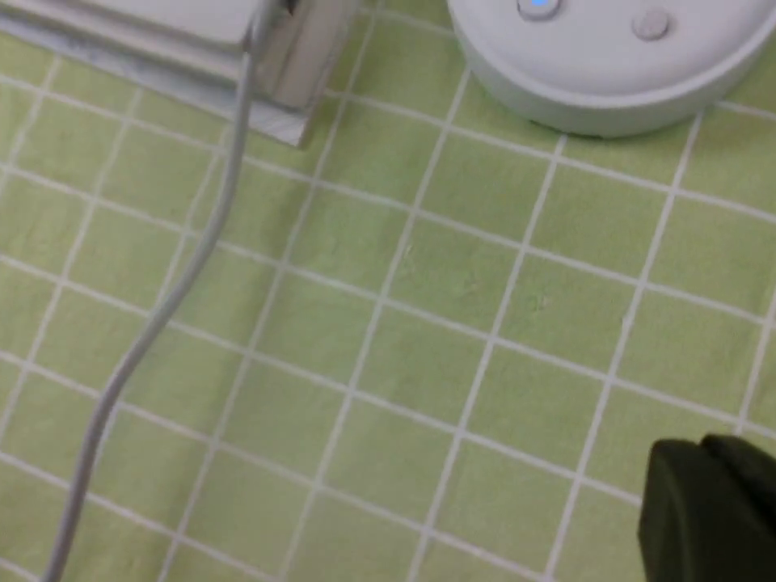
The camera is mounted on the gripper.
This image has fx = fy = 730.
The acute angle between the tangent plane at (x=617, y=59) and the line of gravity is 83 degrees.
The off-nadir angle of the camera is 16 degrees.
